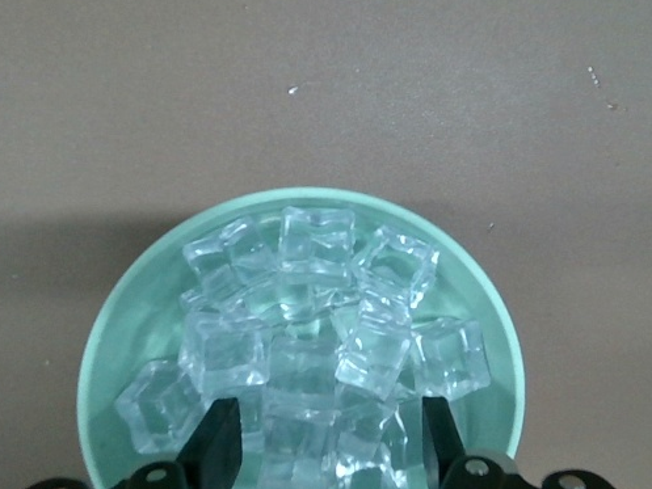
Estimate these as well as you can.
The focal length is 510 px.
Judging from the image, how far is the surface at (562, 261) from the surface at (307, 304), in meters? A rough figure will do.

about 0.11 m

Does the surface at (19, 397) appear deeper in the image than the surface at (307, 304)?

yes

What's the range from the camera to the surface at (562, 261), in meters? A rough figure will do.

about 0.20 m

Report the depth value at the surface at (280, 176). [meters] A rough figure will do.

about 0.20 m

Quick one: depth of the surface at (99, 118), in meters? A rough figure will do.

about 0.19 m

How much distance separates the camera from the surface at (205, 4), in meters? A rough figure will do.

about 0.19 m

